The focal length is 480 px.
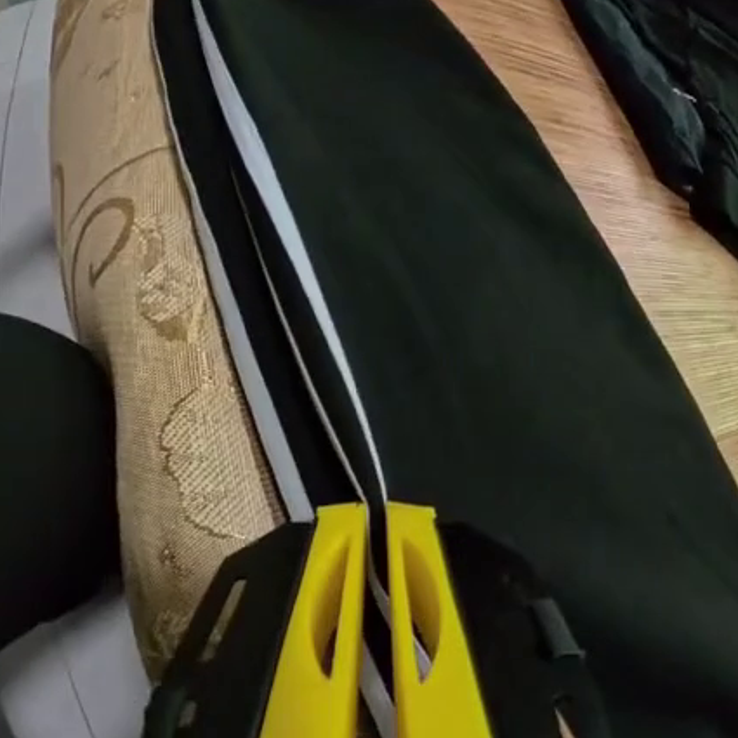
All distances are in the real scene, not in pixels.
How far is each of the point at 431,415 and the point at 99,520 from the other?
0.195m

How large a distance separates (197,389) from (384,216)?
151mm

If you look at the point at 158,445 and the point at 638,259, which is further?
the point at 638,259

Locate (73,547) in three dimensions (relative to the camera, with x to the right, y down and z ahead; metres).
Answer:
(-0.170, 0.089, 0.232)

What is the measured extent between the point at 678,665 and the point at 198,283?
360mm

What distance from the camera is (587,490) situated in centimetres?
25.9

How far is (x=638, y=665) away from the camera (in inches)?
8.55

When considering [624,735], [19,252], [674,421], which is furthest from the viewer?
[19,252]

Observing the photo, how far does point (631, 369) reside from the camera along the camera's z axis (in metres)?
0.314

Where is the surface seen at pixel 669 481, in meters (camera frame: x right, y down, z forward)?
(0.202, 0.063, 0.282)

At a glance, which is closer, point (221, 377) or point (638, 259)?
point (221, 377)

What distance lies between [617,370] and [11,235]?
43.06 inches

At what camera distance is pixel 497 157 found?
1.168 feet

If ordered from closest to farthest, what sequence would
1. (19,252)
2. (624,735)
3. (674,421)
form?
(624,735) < (674,421) < (19,252)

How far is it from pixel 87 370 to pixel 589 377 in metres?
0.300

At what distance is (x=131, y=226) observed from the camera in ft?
0.882

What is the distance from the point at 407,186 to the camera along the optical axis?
314mm

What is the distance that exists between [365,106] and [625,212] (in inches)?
9.71

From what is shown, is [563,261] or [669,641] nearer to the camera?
[669,641]

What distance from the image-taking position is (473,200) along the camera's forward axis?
32.8 cm

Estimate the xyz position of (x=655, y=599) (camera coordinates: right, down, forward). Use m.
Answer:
(0.176, 0.127, 0.236)

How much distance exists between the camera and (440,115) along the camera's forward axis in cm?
35.4

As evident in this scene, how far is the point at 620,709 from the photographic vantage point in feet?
0.679
